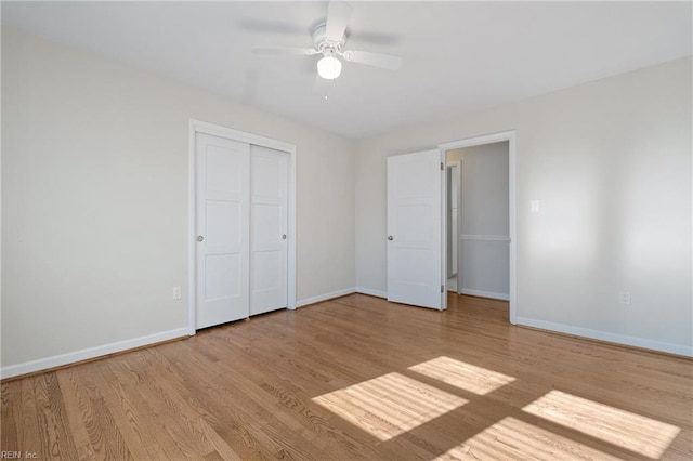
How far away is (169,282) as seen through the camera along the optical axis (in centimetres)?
296

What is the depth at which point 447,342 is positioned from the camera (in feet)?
9.56

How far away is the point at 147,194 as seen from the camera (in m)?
2.81

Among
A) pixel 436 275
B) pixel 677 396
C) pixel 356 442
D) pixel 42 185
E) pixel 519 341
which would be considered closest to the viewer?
pixel 356 442

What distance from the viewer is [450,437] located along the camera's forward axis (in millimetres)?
1588

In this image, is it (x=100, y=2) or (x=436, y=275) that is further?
(x=436, y=275)

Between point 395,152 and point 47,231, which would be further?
point 395,152

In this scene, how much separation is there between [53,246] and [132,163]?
0.89 metres

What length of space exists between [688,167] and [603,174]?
545 millimetres

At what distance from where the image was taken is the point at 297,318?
12.1ft

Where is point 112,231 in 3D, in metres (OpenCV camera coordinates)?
(-2.03, 0.00, 2.60)

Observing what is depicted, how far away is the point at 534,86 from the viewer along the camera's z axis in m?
3.08

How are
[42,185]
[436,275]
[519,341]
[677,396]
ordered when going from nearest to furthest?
1. [677,396]
2. [42,185]
3. [519,341]
4. [436,275]

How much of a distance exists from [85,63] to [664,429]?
4.67m

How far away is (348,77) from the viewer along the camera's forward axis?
2896mm

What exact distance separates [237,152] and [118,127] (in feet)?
3.71

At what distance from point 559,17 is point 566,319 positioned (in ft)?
8.99

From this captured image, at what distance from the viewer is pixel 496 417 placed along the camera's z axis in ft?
5.74

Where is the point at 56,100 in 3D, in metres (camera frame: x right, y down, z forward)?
(-2.27, -1.02, 2.36)

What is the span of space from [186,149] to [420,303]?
3.42m

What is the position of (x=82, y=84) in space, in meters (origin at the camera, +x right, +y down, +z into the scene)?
(-2.17, -1.20, 2.47)

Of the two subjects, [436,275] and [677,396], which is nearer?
[677,396]

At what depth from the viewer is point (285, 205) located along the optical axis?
4.10 metres
